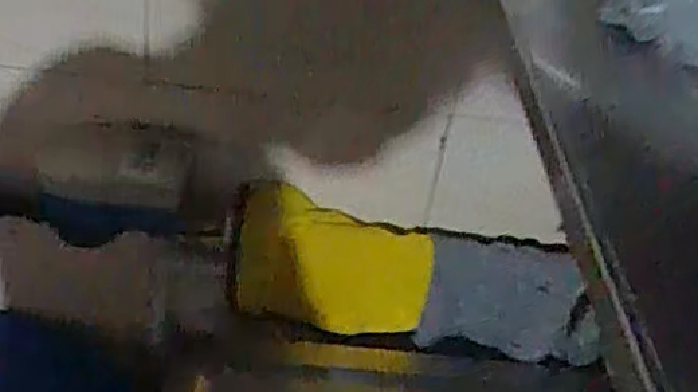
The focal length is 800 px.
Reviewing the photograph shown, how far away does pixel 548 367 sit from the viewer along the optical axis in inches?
33.13

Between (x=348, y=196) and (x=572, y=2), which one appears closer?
(x=572, y=2)

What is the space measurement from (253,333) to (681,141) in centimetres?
48.7

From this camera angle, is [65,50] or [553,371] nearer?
[65,50]

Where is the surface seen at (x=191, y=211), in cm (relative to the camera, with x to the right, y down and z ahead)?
(-16.2, 1.6, 81.3)

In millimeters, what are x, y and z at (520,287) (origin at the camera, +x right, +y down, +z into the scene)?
(178, 96, 841)

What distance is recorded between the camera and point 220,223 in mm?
822

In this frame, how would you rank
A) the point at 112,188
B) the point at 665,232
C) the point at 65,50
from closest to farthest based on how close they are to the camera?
the point at 665,232 → the point at 65,50 → the point at 112,188

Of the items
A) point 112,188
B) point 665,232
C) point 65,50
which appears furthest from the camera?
point 112,188

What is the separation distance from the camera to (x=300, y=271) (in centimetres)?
84.2

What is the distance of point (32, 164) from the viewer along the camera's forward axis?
31.02 inches

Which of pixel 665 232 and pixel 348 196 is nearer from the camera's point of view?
pixel 665 232

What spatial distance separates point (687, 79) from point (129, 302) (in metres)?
0.609

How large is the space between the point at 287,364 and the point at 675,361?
14.73 inches

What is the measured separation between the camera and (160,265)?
0.851 metres

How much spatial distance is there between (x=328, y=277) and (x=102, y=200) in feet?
0.808

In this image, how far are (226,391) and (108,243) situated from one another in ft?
0.653

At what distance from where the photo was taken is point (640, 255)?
61.1cm

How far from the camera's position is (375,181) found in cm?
81.9

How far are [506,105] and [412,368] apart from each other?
0.940 feet

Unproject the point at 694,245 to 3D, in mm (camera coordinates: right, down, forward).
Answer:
(255, 36, 600)

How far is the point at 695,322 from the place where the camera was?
65.0 cm

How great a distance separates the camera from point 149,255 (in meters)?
0.844
